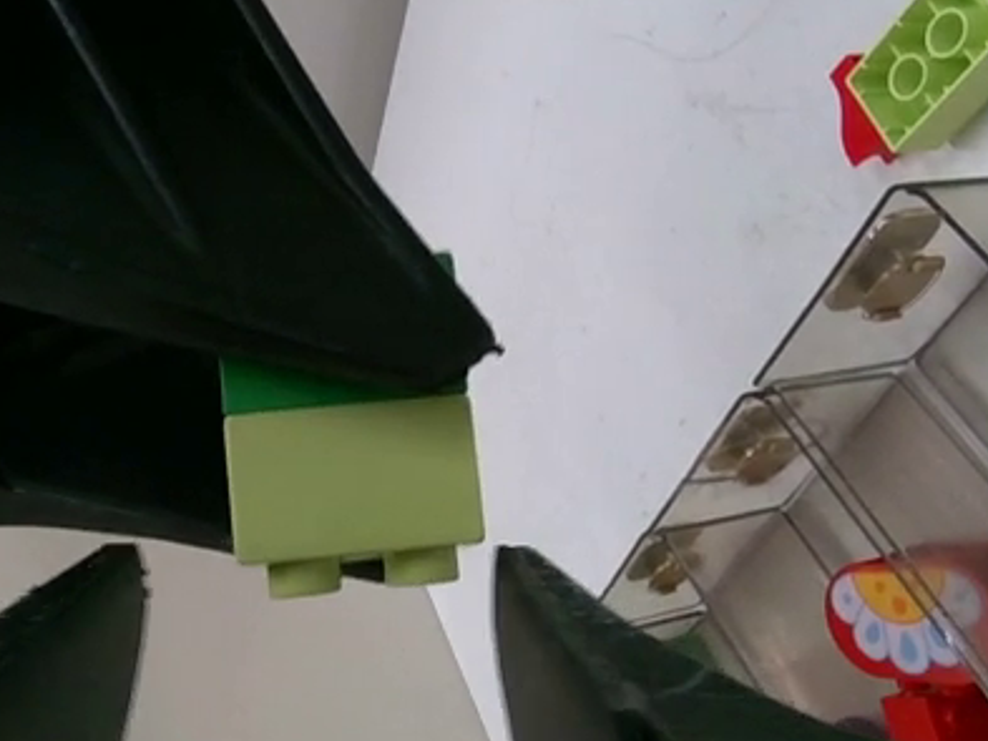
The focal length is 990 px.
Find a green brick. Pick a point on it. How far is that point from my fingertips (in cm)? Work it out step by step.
Where the fingertips would meet: at (310, 568), depth ≈ 14.9 cm
Green brick: at (959, 43), depth ≈ 28.2 cm
Ahead = object depth − fingertip depth = 28.2 − 14.9 = 13.3 cm
Right of the fingertips ≈ 18.2 cm
Down from the fingertips ≈ -13.7 cm
Distance = √(ahead² + right² + down²) = √(13.3² + 18.2² + (-13.7)²) = 26.4 cm
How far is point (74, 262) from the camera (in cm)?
11.6
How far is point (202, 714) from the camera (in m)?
0.681
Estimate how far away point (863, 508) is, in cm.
35.7
